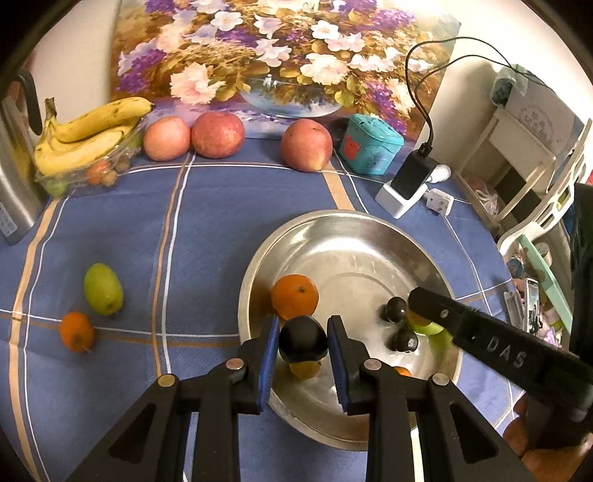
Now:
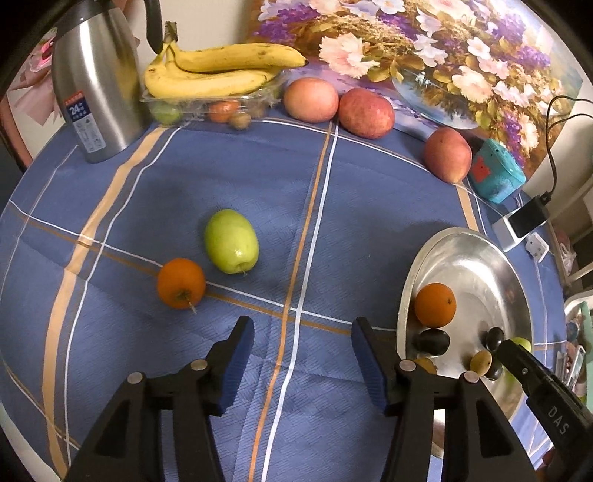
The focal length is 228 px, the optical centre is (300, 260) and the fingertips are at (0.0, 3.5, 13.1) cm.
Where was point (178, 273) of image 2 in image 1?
[69, 324]
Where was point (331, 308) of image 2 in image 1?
[190, 325]
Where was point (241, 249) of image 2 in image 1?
[105, 293]
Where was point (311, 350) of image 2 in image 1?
[182, 366]
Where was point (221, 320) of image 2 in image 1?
[111, 356]
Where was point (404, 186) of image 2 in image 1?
[257, 191]
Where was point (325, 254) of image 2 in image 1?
[179, 278]
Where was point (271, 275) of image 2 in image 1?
[137, 309]
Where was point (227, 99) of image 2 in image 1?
[96, 163]
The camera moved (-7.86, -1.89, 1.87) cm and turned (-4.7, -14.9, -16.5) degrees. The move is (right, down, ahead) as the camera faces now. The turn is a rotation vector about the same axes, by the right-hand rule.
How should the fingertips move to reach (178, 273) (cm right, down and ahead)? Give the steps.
Same point in image 1: (69, 324)
Lens distortion: too large to triangulate
Depth by eye ≈ 13.6 cm
Right of the camera ≈ -8.1 cm
Down from the camera ≈ 0.8 cm
Offset = (right, down, depth) − fingertips = (-8.1, 0.8, 13.6) − (0.0, 3.5, 13.1) = (-8.1, -2.7, 0.5) cm
Between the fingers? no
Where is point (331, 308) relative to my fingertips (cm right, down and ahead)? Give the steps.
Same point in image 1: (190, 325)
Lens distortion: too large to triangulate
Depth by eye ≈ 17.2 cm
Right of the camera = (x − centre x) × depth / focal length = (331 − 300) × 17.2 / 228 = 2.3 cm
Down from the camera = (y − centre y) × depth / focal length = (308 − 260) × 17.2 / 228 = 3.6 cm
Offset = (right, down, depth) − fingertips = (2.3, 3.6, 17.2) − (0.0, 3.5, 13.1) = (2.3, 0.1, 4.1) cm
Between the fingers? no
